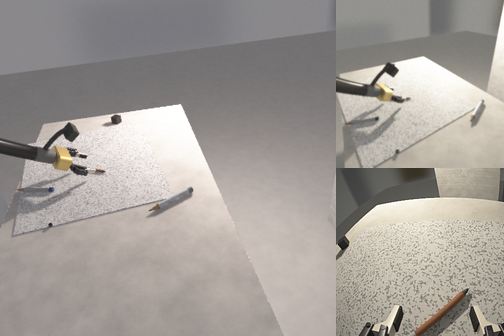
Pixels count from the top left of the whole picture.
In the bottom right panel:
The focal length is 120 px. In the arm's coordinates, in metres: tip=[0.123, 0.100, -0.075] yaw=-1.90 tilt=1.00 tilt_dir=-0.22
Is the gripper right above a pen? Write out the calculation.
Pen: pixel (438, 315)
Spot straight below the gripper: (439, 315)
Offset right in the image ≈ -0.001 m
Offset up in the image ≈ 0.000 m
Image right, in the arm's axes = (cos(yaw), sin(yaw)) = (cos(-1.90), sin(-1.90)) = (-0.323, -0.946)
Image up, in the arm's axes = (-sin(yaw), cos(yaw)) = (0.946, -0.323)
Move = offset right · image right + offset up · image up = -0.001 · (-0.323, -0.946) + 0.000 · (0.946, -0.323) = (0.000, 0.001) m
New position = tip + move = (0.123, 0.100) + (0.000, 0.001) = (0.123, 0.101) m
Distance to move = √(0.000² + 0.001²) = 0.001 m
Lined up (within 0.02 m)? 0.001 < 0.02, so yes
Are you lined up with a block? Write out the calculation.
Block: pixel (343, 243)
Spot straight below the gripper: (439, 315)
Offset right in the image ≈ -0.294 m
Offset up in the image ≈ 0.187 m
Image right, in the arm's axes = (cos(yaw), sin(yaw)) = (cos(-1.90), sin(-1.90)) = (-0.323, -0.946)
Image up, in the arm's axes = (-sin(yaw), cos(yaw)) = (0.946, -0.323)
Move = offset right · image right + offset up · image up = -0.294 · (-0.323, -0.946) + 0.187 · (0.946, -0.323) = (0.272, 0.218) m
New position = tip + move = (0.123, 0.100) + (0.272, 0.218) = (0.395, 0.318) m
Distance to move = √(0.272² + 0.218²) = 0.349 m
Lined up (within 0.02 m)? 0.349 ≥ 0.02, so no
